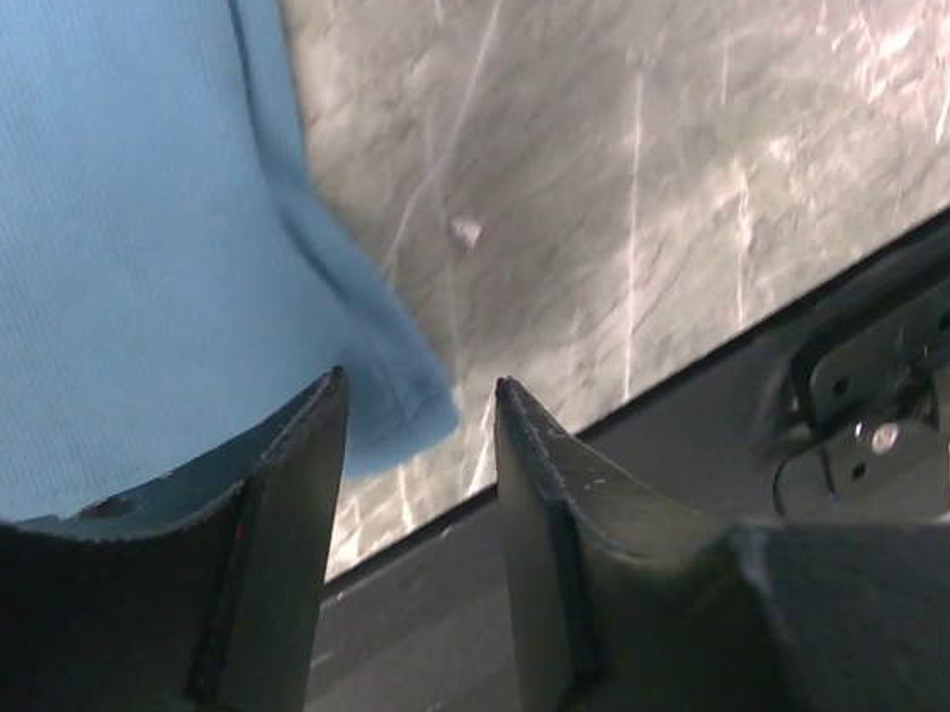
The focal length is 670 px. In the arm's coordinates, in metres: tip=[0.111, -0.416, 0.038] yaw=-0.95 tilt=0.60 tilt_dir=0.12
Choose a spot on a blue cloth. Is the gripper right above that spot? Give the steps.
Blue cloth: at (133, 277)
Where the gripper would land: (395, 349)
Gap right in the image: about -0.059 m
Gap up in the image: about 0.024 m
Image right, in the arm's axes = (cos(yaw), sin(yaw)) = (cos(-0.95), sin(-0.95)) = (0.582, -0.813)
Image up, in the arm's axes = (-sin(yaw), cos(yaw)) = (0.813, 0.582)
Move = gap right * image right + gap up * image up = -0.059 * (0.582, -0.813) + 0.024 * (0.813, 0.582) = (-0.015, 0.062) m
Goal = tip + move = (0.111, -0.416) + (-0.015, 0.062) = (0.096, -0.354) m
Distance to move = sqrt((-0.015)^2 + 0.062^2) = 0.064 m
Lined up (within 0.02 m)? 0.064 >= 0.02, so no
